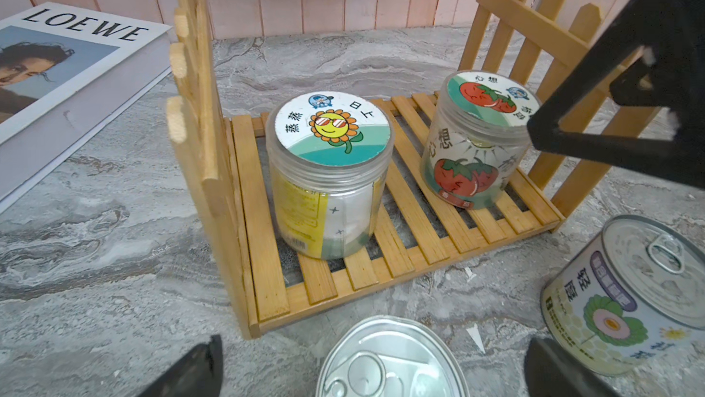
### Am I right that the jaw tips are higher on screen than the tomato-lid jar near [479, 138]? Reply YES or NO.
NO.

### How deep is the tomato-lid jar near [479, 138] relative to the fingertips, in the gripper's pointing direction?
16.0 cm or so.

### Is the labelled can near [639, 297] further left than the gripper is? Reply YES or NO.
NO

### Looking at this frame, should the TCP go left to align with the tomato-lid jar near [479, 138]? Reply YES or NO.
NO

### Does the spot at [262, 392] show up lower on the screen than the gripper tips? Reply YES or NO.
YES.

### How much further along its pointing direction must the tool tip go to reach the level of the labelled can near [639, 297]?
I'd say 7.0 cm.

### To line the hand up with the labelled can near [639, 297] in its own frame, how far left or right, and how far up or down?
It's 15.1 cm right and 5.6 cm down.

